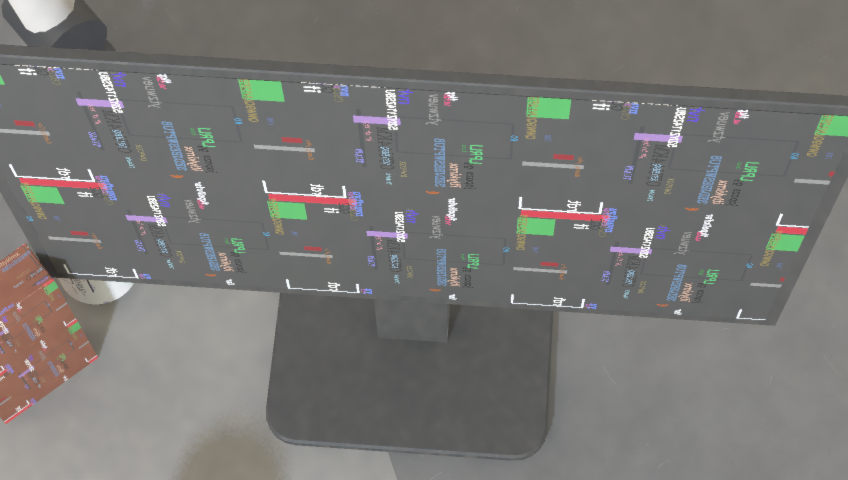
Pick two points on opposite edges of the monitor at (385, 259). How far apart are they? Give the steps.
True size ≈ 53.2 cm
Endpoints: (27, 238), (794, 285)
Apparent size = √((794 − 27)² + (285 − 238)²) = 768 px
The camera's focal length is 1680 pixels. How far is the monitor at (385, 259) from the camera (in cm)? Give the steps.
Depth = focal length × true size ÷ apparent size = 1680 × 53.2 ÷ 768 = 116.4 cm
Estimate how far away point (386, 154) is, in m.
1.013
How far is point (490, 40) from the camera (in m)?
1.453
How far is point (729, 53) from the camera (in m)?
1.444
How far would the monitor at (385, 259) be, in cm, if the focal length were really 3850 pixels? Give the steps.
Depth = focal length × true size ÷ apparent size = 3850 × 53.2 ÷ 768 = 266.7 cm
